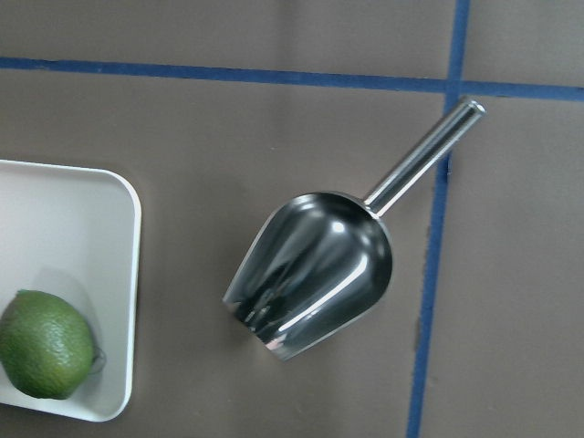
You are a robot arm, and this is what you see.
In this picture, how far from the camera is the point at (550, 240)? Tell me briefly. Answer: It's roughly 31.6 centimeters from the lens.
Using depth, how far is the point at (447, 315) from the point at (307, 93)? Tell me briefly. Answer: I get 20.7 centimeters.
How much distance separates the camera from the point at (366, 82)? Tell me briefly. Answer: The camera is 32.7 centimeters from the point at (366, 82).
